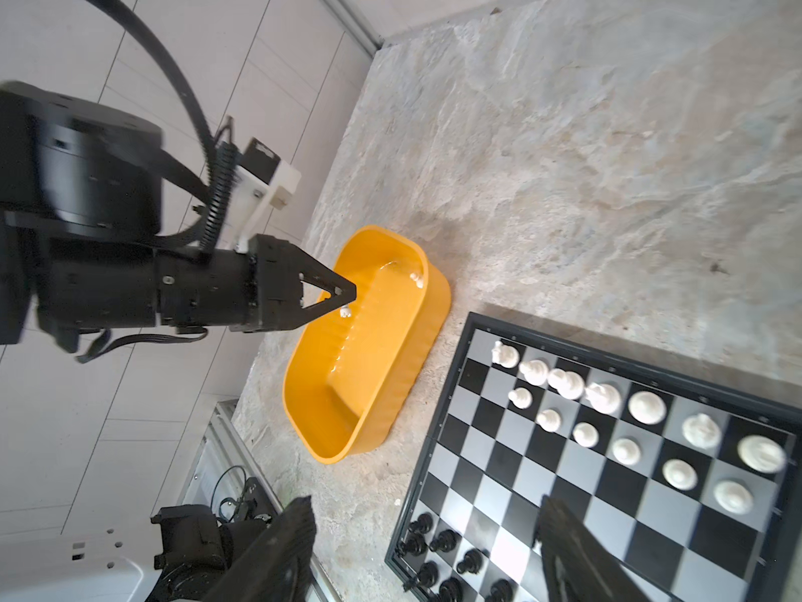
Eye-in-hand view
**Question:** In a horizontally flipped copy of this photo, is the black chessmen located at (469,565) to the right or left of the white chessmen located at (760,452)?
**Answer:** Right.

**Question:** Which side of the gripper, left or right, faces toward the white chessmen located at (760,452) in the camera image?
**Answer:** Right.

